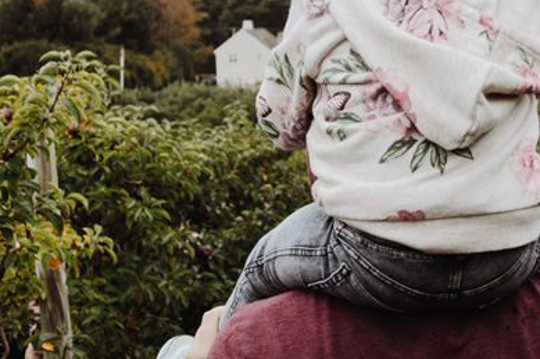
Estimate the distance that separates the denim jeans at pixel [378, 268] and the floral print sweatshirt at pixel [417, 92]. 164mm
